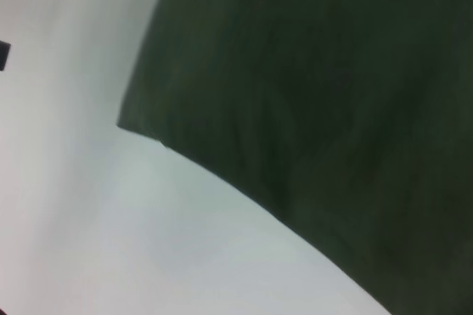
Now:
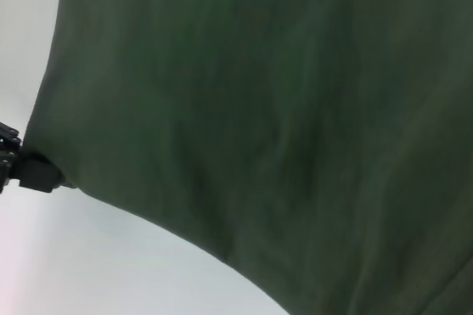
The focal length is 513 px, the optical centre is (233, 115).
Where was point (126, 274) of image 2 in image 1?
[195, 234]
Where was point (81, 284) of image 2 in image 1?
[153, 239]
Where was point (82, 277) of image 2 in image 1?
[154, 233]
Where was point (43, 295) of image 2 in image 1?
[116, 246]
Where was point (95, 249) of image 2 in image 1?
[168, 210]
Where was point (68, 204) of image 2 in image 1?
[145, 169]
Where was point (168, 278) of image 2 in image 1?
[235, 241]
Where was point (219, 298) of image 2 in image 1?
[281, 262]
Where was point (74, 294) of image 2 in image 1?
[145, 247]
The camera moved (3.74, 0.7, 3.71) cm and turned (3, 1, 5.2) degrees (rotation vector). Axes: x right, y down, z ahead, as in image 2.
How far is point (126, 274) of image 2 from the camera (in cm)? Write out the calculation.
Same point in image 1: (195, 234)
Lens distortion: small
Without the rotation = (195, 234) rotated by (-3, -1, -5.2) degrees = (198, 266)
Shift in x = 198 - 126 = 72 px
Pixels from centre = 198 - 233 = -35 px
Depth = (focal length · move right - pixels from centre · move ahead) / shift = (513 · 3.74 - (-35) · 3.71) / 72 = (1918.62 - (-129.85)) / 72 = 2048.47 / 72 = 28.5 cm
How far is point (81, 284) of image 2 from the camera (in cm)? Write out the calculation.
Same point in image 1: (153, 239)
Lens distortion: small
Without the rotation = (153, 239) rotated by (-3, -1, -5.2) degrees = (156, 275)
Shift in x = 156 - 81 = 75 px
Pixels from centre = 156 - 233 = -77 px
Depth = (focal length · move right - pixels from centre · move ahead) / shift = (513 · 3.74 - (-77) · 3.71) / 75 = (1918.62 - (-285.67)) / 75 = 2204.29 / 75 = 29.4 cm
